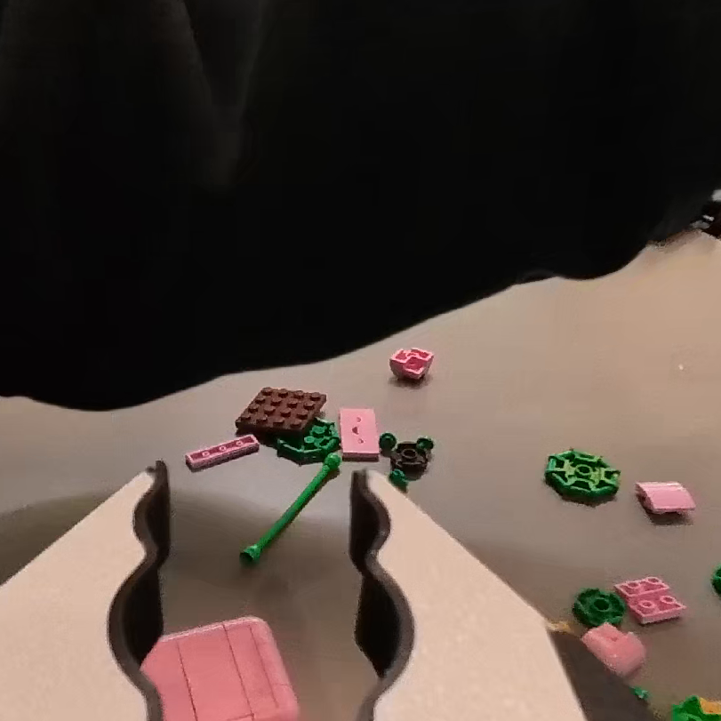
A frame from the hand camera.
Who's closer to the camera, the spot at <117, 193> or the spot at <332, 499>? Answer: spot at <117, 193>
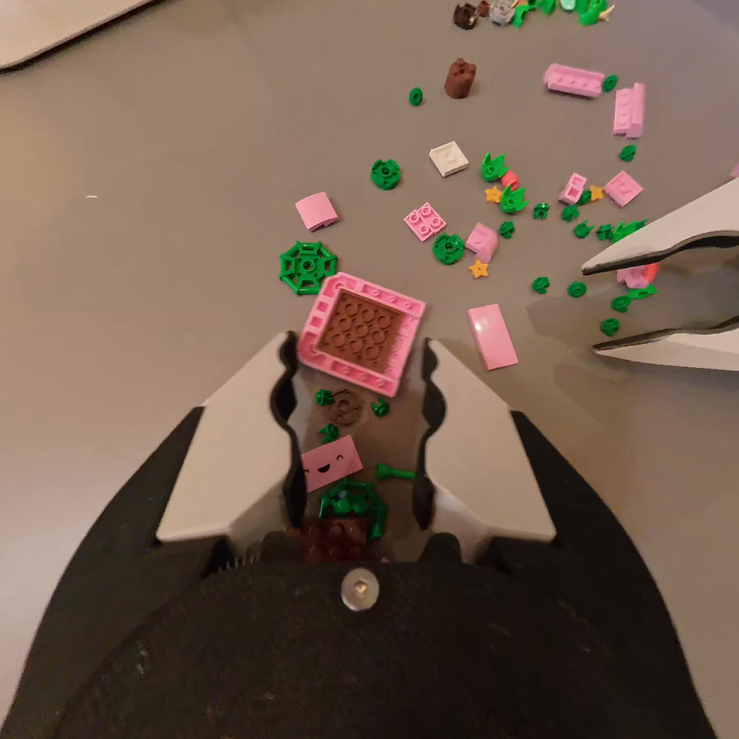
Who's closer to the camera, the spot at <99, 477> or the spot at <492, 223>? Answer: spot at <99, 477>
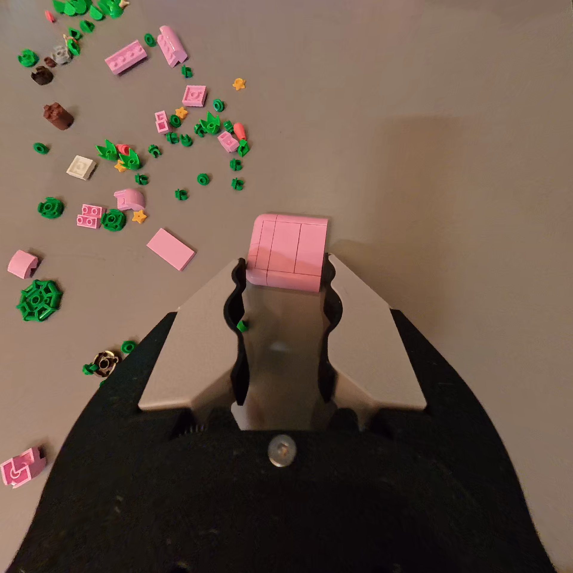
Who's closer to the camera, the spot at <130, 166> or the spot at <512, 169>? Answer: spot at <512, 169>
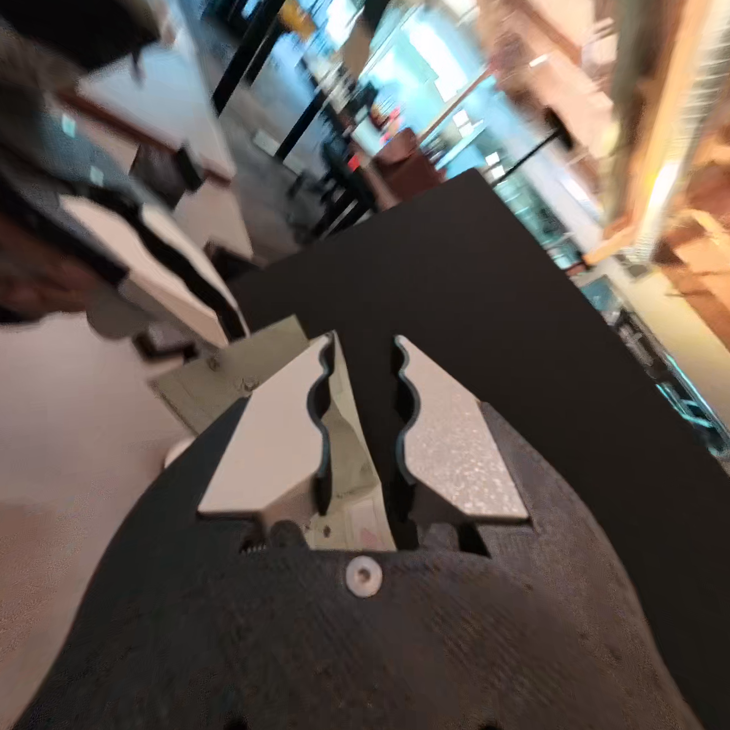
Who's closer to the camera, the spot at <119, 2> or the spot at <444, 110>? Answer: spot at <119, 2>
